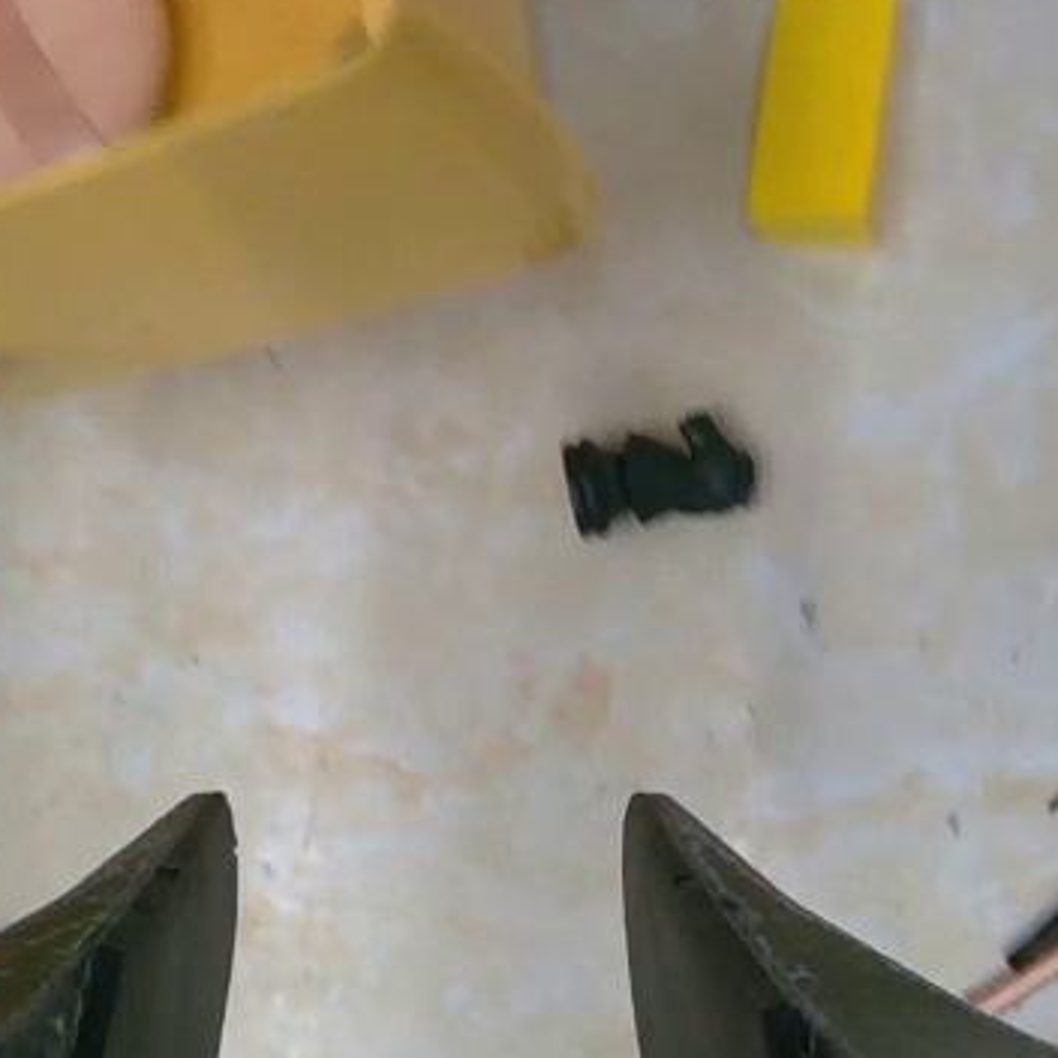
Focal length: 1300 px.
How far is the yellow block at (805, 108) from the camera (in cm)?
27.5
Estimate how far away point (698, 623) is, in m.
0.308
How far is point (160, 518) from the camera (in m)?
0.366
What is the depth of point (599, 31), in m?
0.317
